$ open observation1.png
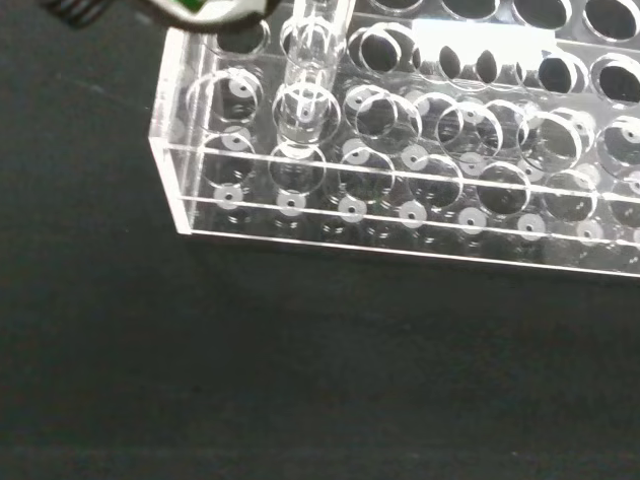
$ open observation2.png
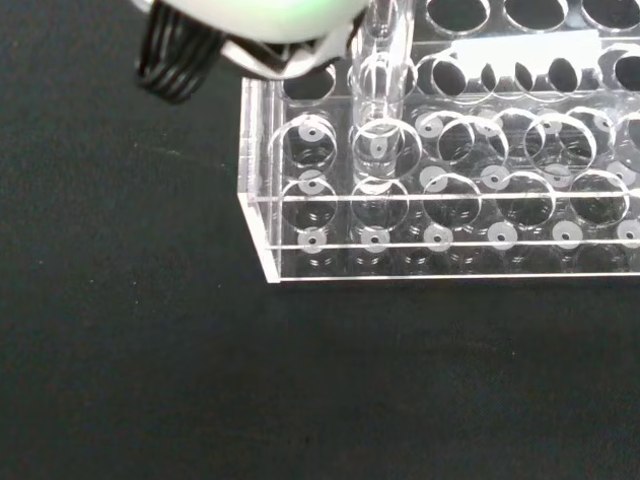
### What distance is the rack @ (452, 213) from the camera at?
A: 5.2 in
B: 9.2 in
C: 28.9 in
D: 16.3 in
B

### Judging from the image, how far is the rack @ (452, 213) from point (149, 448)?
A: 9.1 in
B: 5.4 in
B

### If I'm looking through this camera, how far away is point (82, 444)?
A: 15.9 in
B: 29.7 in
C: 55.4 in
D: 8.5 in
D

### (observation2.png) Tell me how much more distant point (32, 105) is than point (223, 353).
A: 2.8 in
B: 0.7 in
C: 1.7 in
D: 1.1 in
C

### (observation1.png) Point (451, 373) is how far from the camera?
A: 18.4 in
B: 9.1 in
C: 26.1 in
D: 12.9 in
B

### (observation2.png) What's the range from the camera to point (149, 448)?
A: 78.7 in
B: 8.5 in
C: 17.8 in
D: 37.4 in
B

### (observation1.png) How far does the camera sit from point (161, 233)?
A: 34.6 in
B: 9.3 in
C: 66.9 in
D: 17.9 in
B

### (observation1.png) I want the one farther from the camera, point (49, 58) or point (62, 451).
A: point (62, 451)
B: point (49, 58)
B

